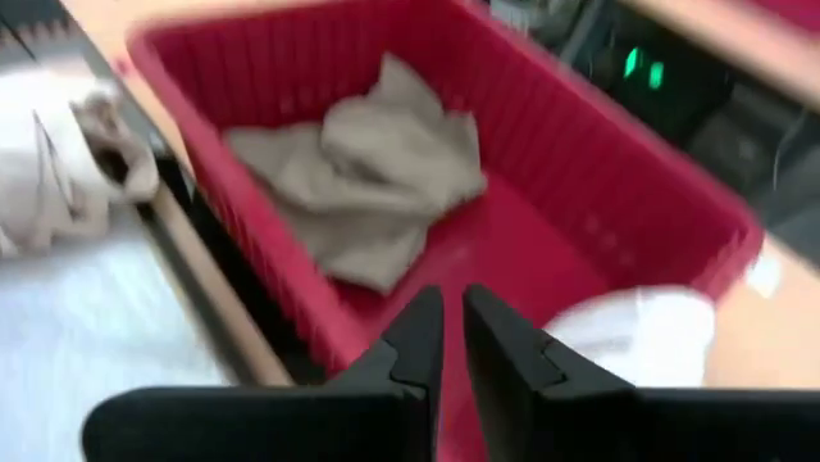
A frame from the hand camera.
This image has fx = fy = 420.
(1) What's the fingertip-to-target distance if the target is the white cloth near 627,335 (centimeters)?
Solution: 29.7
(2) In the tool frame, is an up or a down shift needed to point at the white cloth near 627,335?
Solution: down
